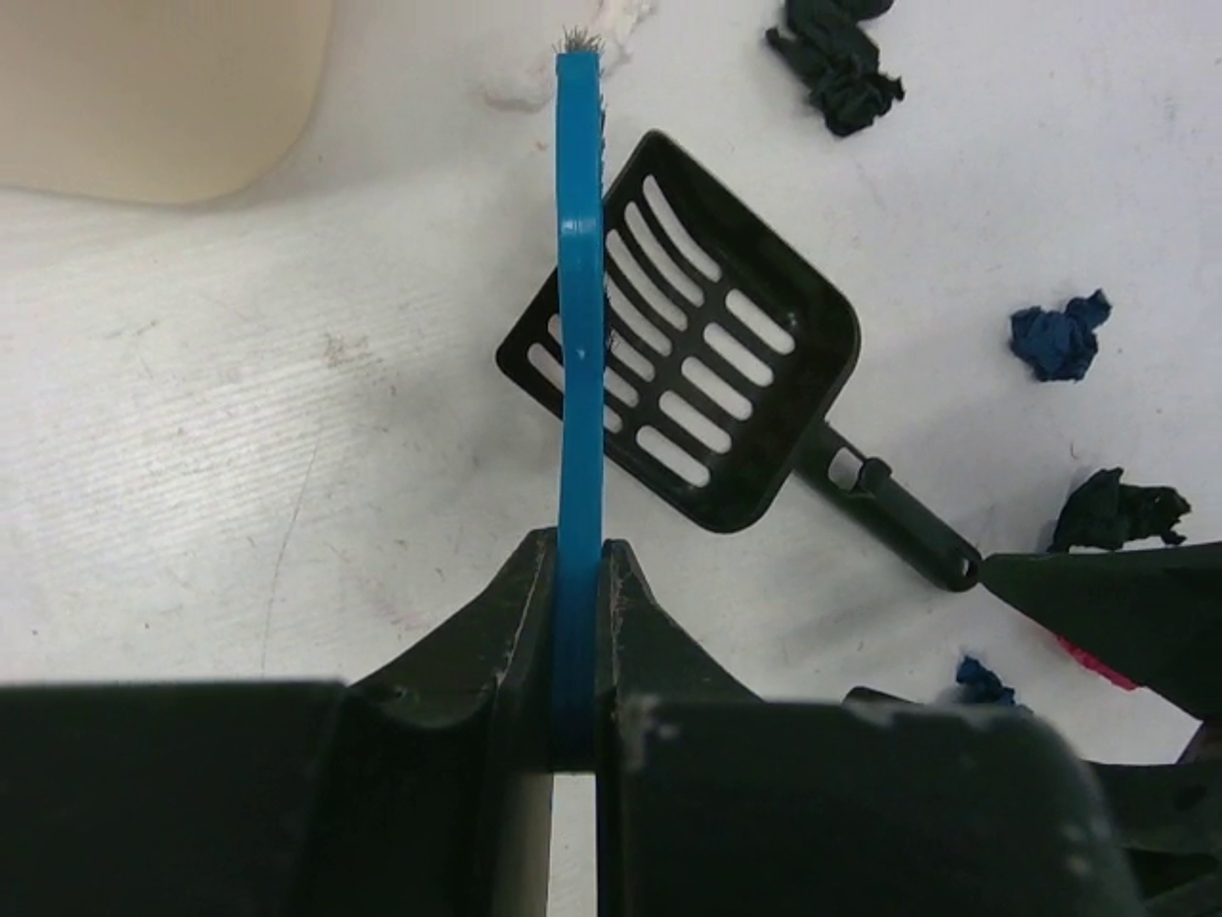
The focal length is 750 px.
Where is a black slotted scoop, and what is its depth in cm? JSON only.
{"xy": [736, 344], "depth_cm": 29.2}
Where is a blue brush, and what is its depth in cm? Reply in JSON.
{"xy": [579, 100], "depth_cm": 13.6}
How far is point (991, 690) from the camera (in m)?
0.32
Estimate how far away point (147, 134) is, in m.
0.23
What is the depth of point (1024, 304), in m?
0.33
